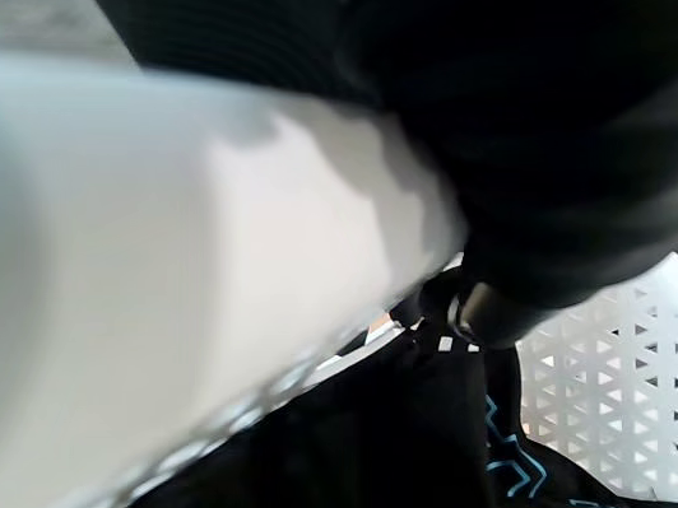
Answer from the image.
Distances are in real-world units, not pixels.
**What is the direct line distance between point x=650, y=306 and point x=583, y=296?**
14 centimetres

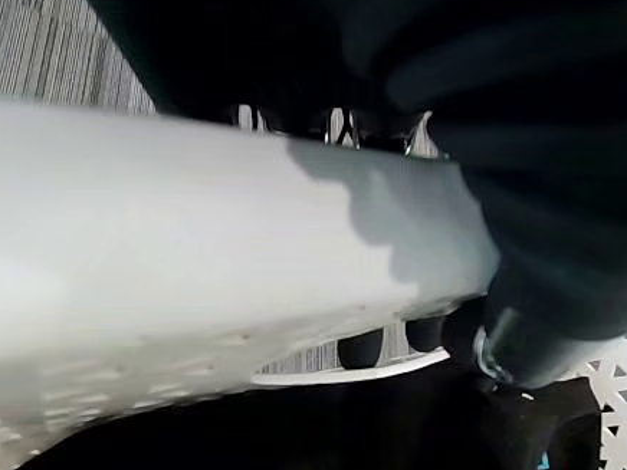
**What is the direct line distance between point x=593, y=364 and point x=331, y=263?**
19 centimetres

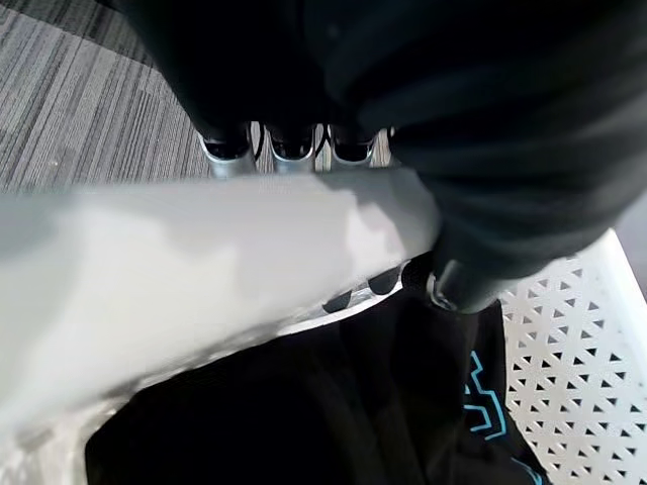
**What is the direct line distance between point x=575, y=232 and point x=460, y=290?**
3 centimetres

